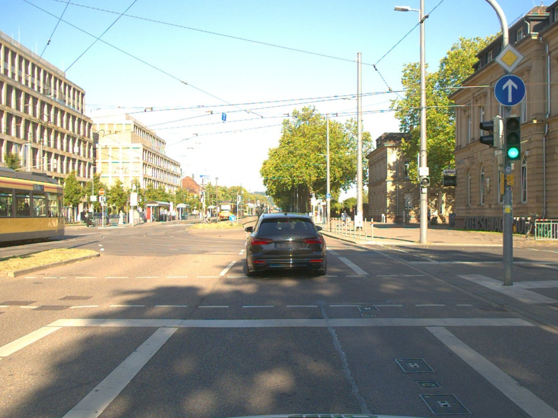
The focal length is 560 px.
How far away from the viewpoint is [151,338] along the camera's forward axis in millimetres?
6782

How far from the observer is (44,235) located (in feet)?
96.5

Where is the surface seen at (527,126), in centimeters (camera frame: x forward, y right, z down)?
(3070, 1379, -439)

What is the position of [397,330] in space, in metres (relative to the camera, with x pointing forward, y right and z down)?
(7.12, 1.51, 1.47)

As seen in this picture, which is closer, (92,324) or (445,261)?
(92,324)

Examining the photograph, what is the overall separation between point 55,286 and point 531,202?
26.3 metres

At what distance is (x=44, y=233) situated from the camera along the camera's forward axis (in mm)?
29628

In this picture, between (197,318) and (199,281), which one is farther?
(199,281)

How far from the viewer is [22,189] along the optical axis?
27.1 m

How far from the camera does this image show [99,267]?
1556cm

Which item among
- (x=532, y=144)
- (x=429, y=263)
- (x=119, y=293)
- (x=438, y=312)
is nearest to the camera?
(x=438, y=312)

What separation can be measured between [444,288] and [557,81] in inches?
877

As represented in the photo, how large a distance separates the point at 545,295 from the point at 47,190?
2649cm

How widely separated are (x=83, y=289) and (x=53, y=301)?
1.49 m

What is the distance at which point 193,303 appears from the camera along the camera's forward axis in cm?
934

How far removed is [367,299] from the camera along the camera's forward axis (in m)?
9.61

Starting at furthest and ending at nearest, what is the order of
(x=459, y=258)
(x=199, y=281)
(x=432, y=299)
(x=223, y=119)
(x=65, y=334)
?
(x=223, y=119)
(x=459, y=258)
(x=199, y=281)
(x=432, y=299)
(x=65, y=334)

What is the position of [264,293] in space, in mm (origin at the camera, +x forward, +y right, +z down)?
(10472, -265, 1492)

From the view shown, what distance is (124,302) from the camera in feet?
31.1

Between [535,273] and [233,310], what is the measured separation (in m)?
7.54

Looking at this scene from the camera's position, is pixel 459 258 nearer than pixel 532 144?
Yes

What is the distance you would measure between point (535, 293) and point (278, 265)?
5076mm

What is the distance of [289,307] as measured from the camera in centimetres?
884
